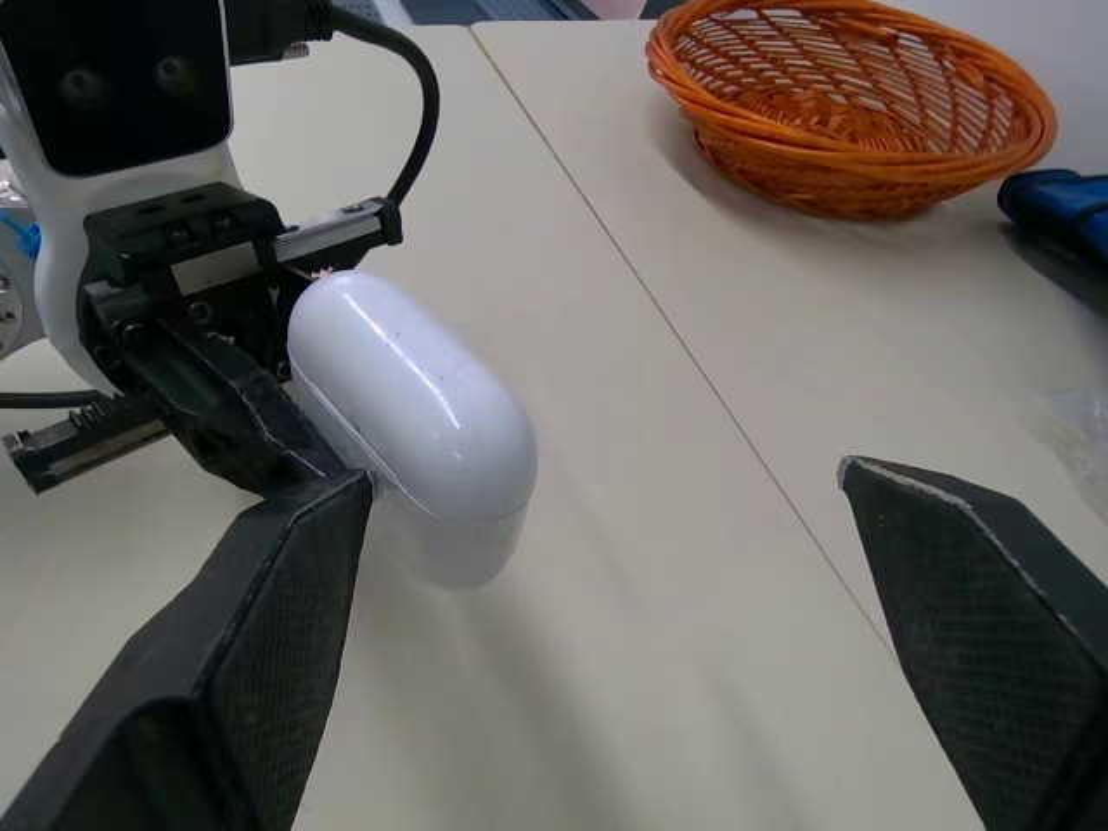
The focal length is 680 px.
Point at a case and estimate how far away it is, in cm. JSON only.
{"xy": [416, 426], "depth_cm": 9.9}
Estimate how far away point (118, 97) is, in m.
0.14
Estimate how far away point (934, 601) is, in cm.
7.9
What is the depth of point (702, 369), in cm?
36.2
